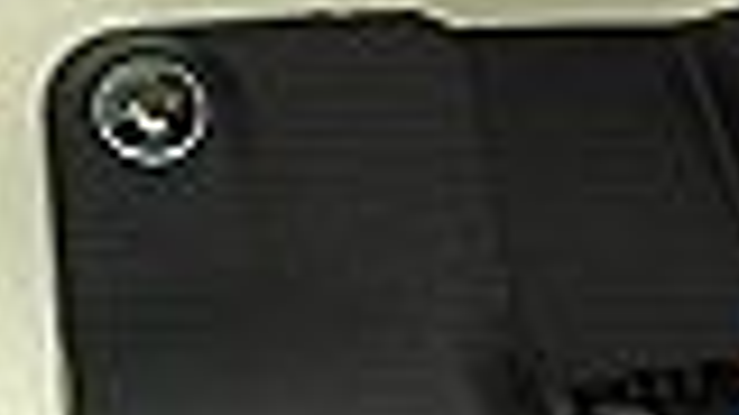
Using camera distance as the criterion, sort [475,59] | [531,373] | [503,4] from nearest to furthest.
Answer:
1. [531,373]
2. [475,59]
3. [503,4]

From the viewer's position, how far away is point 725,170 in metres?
0.53

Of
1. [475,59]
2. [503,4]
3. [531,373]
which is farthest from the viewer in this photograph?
[503,4]

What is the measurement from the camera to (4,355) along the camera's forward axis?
2.232ft

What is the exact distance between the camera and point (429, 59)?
0.48 metres

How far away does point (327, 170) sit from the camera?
45.7cm

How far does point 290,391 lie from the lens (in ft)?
1.38

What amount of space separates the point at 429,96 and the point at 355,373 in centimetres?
16.0

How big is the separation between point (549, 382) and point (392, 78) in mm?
191

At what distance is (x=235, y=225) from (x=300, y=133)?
2.41 inches

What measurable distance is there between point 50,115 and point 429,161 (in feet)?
0.63

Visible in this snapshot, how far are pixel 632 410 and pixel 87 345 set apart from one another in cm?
26.2

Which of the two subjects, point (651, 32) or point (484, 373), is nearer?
point (484, 373)

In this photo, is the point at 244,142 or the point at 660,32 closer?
the point at 244,142

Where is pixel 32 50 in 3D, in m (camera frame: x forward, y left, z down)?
(0.737, 0.273, -0.127)

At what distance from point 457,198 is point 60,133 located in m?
0.20

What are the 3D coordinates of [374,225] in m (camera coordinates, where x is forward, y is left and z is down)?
(0.449, -0.003, 0.010)

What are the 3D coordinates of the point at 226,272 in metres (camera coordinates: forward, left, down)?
(0.437, 0.072, 0.033)

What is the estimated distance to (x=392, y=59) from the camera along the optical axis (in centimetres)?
47.9

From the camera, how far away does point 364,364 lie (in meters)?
0.42

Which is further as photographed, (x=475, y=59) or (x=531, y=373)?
(x=475, y=59)

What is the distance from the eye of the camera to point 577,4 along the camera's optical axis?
84.2cm

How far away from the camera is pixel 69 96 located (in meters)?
0.45
